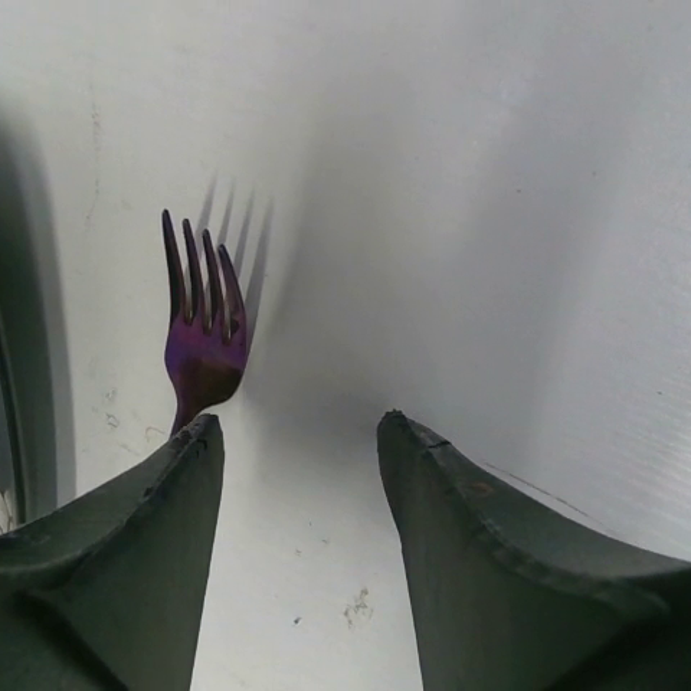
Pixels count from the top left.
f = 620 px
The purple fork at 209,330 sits 4cm from the gripper's fingertips.
